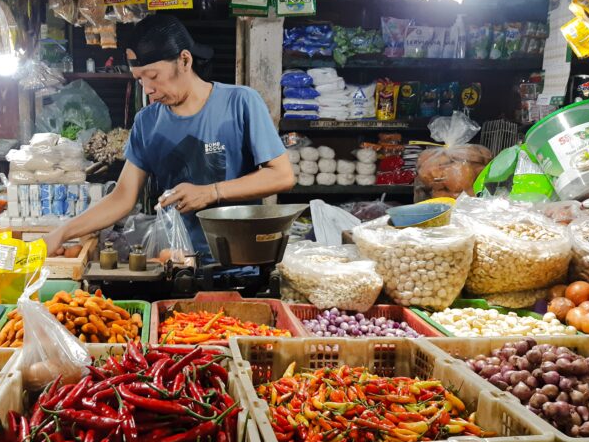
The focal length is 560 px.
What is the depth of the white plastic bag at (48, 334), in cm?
168.1
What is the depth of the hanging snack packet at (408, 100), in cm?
524.6
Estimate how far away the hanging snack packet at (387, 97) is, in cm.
511.3
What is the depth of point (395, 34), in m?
5.03
